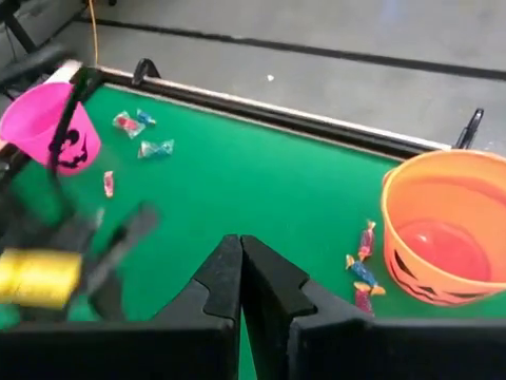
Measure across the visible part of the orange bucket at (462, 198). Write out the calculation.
Physical size ≈ 15.9 cm
Opposite edges: (462, 150), (462, 304)
Size in pixels = 304 − 150 = 154 px
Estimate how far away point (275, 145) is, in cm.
57.1
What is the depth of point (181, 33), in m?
2.568
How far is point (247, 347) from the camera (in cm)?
40.6
